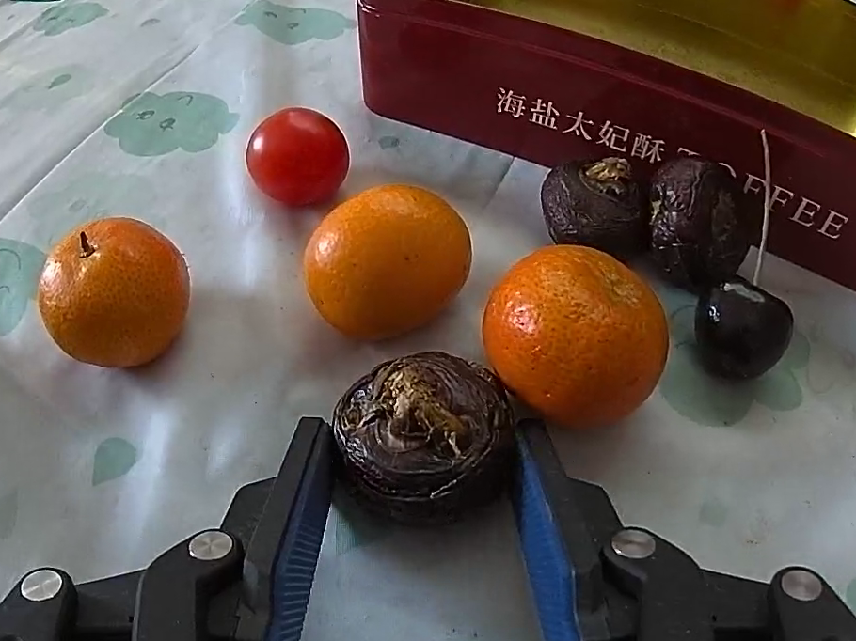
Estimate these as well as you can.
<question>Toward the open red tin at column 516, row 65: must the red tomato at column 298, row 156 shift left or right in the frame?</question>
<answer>right</answer>
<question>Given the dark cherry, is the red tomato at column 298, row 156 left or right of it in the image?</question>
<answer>left</answer>
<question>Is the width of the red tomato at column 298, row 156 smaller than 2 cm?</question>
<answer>no</answer>
